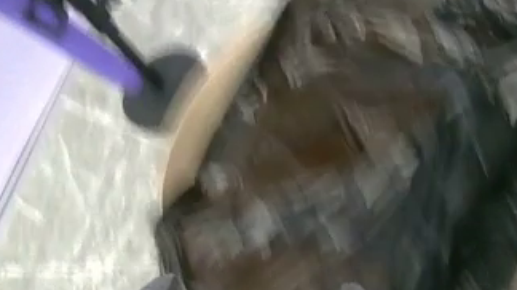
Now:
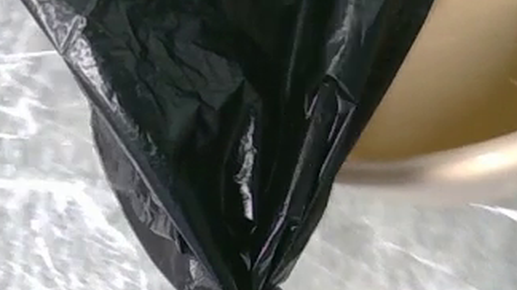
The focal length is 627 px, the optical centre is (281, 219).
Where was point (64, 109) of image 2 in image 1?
out of view
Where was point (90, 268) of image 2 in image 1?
out of view
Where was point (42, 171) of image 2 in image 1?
out of view
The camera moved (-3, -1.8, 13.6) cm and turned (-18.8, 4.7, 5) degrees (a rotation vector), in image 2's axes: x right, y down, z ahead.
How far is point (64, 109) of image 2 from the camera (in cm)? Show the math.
In image 1: out of view, so can't triangulate
Depth ≈ 49.8 cm
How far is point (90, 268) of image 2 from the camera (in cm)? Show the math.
In image 1: out of view, so can't triangulate
Depth ≈ 47.8 cm
